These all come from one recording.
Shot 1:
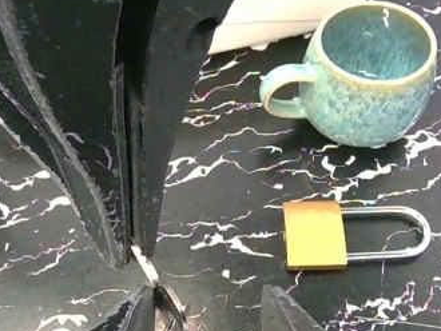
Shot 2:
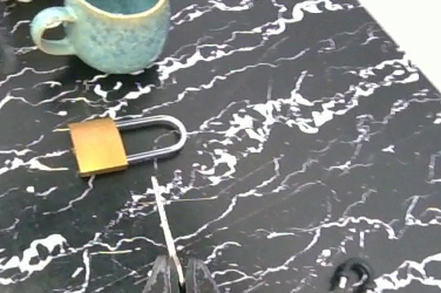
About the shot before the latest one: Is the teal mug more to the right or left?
right
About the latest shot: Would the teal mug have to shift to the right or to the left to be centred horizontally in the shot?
right
